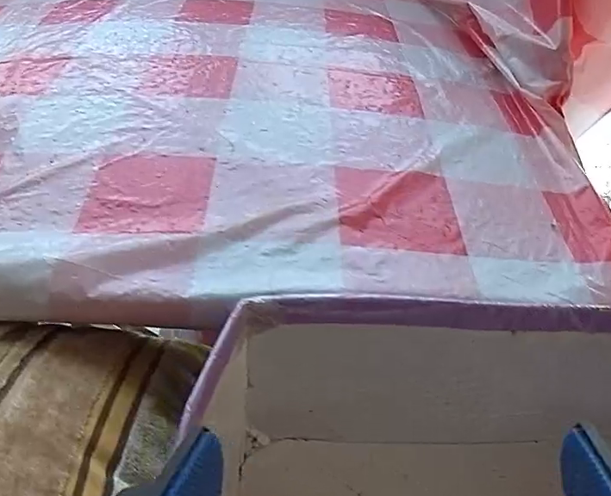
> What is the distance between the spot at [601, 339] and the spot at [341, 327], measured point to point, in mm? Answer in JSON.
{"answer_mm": 123}
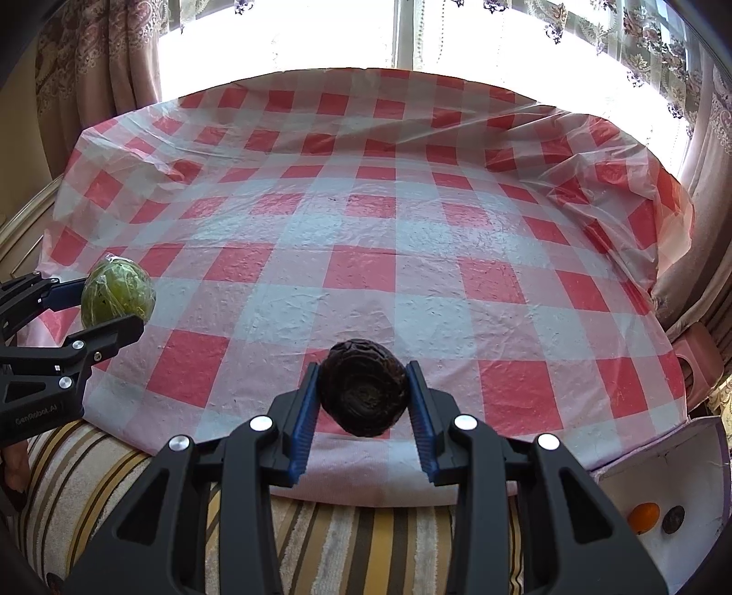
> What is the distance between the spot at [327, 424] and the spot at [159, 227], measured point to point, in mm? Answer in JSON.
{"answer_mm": 339}
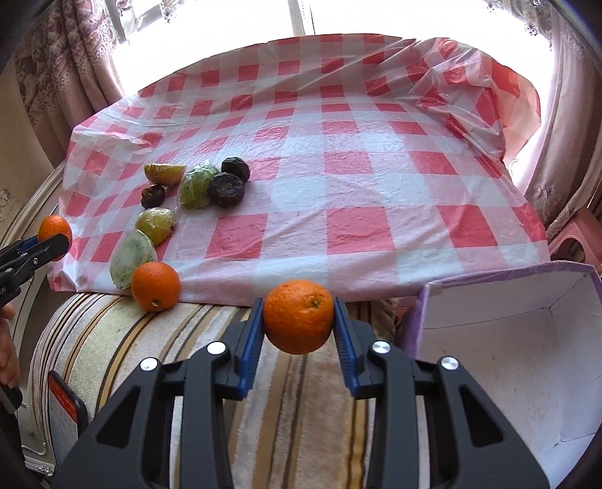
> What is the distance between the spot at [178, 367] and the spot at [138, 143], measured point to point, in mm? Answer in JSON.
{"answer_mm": 596}
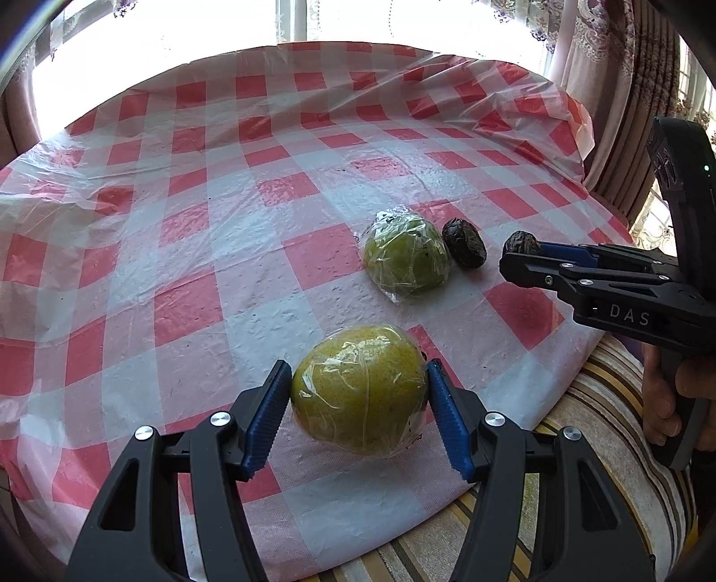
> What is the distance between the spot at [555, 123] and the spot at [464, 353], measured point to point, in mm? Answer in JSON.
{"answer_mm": 471}
